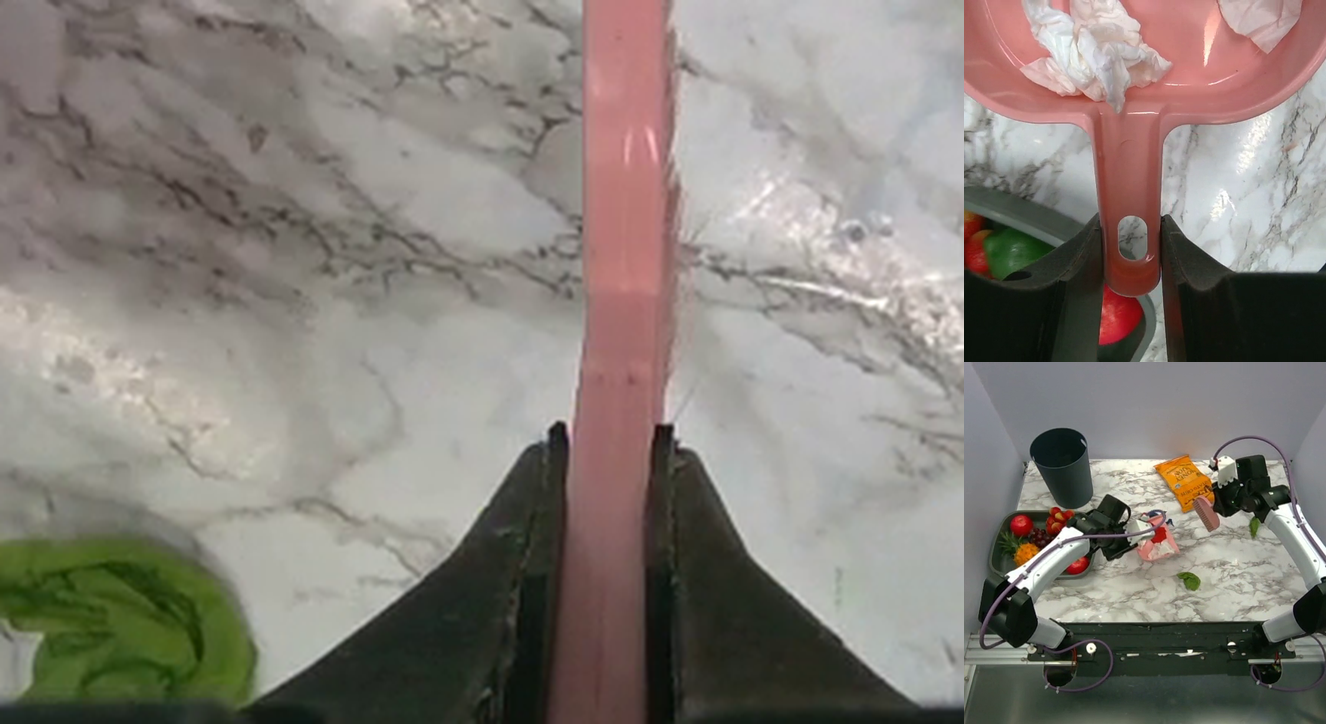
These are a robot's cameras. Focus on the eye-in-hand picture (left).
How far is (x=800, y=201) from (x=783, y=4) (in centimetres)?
5.3

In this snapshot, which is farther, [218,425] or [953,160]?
[218,425]

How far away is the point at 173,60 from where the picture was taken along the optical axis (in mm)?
358

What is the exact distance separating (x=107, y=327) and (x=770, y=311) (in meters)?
0.181

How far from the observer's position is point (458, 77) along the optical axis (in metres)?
0.350

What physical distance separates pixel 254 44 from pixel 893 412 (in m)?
0.200

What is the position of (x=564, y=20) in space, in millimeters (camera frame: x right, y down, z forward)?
(22, -91, 344)

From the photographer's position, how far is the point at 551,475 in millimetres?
138

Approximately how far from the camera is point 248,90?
356mm

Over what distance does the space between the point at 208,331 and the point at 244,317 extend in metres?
0.011

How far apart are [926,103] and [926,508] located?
112mm

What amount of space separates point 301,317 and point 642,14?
0.216 metres

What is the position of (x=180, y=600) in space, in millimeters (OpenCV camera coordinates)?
(-81, 65, 370)

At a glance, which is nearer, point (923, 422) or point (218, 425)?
point (923, 422)

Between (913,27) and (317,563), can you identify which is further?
(317,563)

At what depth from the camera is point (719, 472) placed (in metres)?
0.356

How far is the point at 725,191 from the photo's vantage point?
0.345 m

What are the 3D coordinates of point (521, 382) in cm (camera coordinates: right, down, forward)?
(1.2, 0.6, 35.8)

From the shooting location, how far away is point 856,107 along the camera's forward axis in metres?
0.338

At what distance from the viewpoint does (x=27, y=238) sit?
0.369 m

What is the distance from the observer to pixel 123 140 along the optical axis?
362 millimetres
